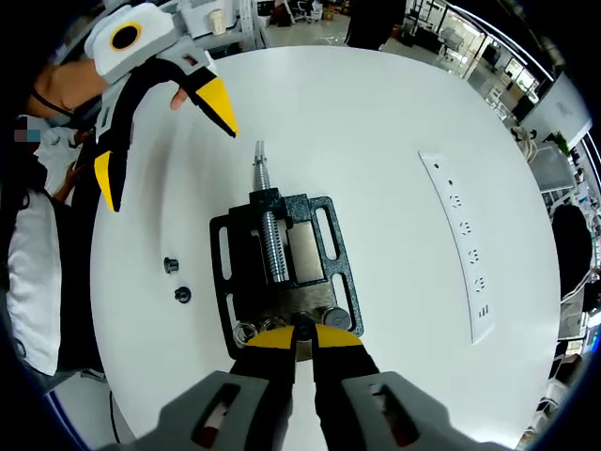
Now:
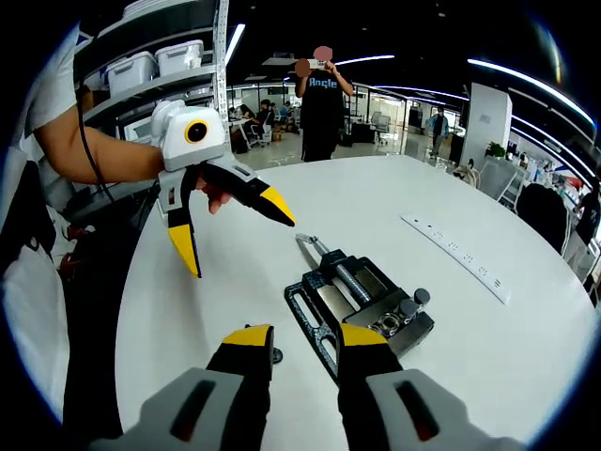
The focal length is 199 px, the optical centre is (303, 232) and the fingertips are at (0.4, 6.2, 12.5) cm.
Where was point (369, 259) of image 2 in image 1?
[332, 202]
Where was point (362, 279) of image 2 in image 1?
[295, 239]
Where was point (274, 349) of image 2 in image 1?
[183, 289]
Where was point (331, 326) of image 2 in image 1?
[240, 286]
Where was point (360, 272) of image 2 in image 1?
[298, 227]
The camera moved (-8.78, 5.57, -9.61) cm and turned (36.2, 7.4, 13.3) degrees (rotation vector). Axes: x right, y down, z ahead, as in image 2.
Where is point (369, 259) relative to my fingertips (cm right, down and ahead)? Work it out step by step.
Same point in image 1: (332, 202)
Lens distortion: small
With the camera's turn undone = (332, 202) rotated by (-36.2, -7.4, -13.3) degrees = (315, 331)
Shift in y = 331 - 259 = 72 px
Pixels from centre = 331 - 232 = 99 px
Depth = (focal length · move down - pixels from centre · move ahead) / shift = (199 · 5.57 - 99 · (-9.61)) / 72 = (1108.43 - (-951.39)) / 72 = 2059.82 / 72 = 28.6 cm
Right of the camera ≈ 10.0 cm
Down from the camera ≈ 4.1 cm
From the fingertips = (right, down, depth) - fingertips = (10.0, 4.1, 28.6) - (0.4, 6.2, 12.5) = (9.6, -2.1, 16.1) cm
Between the fingers? no
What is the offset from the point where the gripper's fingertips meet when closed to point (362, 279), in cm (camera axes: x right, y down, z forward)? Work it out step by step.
Same point in image 1: (295, 239)
Lens distortion: small
With the camera's turn undone = (295, 239) rotated by (-36.2, -7.4, -13.3) degrees = (283, 395)
Shift in y = 395 - 279 = 116 px
Pixels from centre = 395 - 232 = 163 px
Depth = (focal length · move down - pixels from centre · move ahead) / shift = (199 · 5.57 - 163 · (-9.61)) / 116 = (1108.43 - (-1566.43)) / 116 = 2674.86 / 116 = 23.1 cm
Right of the camera ≈ 7.2 cm
Down from the camera ≈ 5.8 cm
From the fingertips = (right, down, depth) - fingertips = (7.2, 5.8, 23.1) - (0.4, 6.2, 12.5) = (6.8, -0.4, 10.6) cm
Between the fingers? no
